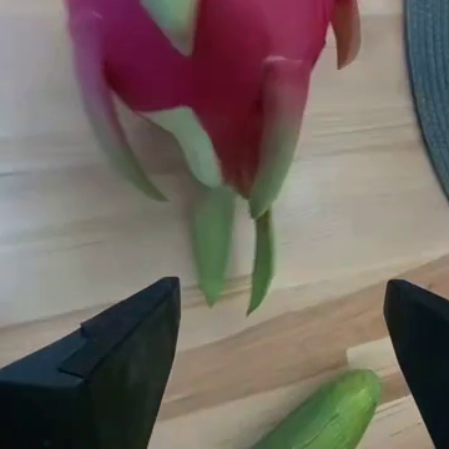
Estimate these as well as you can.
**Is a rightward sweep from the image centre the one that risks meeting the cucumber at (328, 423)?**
yes

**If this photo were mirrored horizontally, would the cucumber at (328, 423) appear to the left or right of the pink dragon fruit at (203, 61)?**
left

